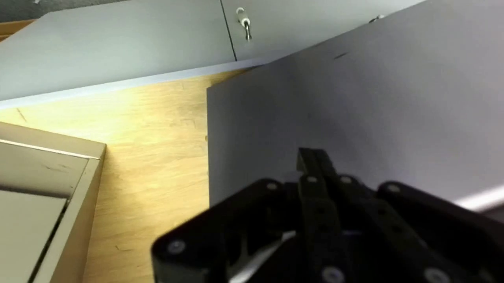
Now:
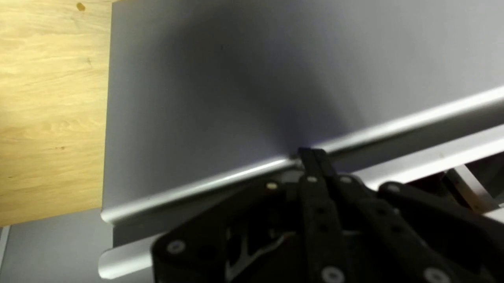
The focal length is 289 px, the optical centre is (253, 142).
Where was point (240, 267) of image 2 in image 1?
on the gripper
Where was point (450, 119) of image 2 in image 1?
out of view
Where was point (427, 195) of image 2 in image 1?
on the gripper
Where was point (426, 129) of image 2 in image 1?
out of view
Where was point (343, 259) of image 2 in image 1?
on the gripper
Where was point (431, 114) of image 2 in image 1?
out of view
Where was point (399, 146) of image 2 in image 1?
out of view
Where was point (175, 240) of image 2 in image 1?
on the gripper
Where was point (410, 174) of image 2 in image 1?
out of view
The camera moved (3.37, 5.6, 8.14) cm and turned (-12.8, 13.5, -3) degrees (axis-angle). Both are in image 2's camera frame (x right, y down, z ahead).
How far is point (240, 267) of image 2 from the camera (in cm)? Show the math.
Same point in image 1: it moves with the camera, so can't triangulate
Estimated depth ≈ 11.2 cm
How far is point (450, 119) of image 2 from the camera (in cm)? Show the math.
Same point in image 1: out of view, so can't triangulate
Estimated depth ≈ 17.4 cm
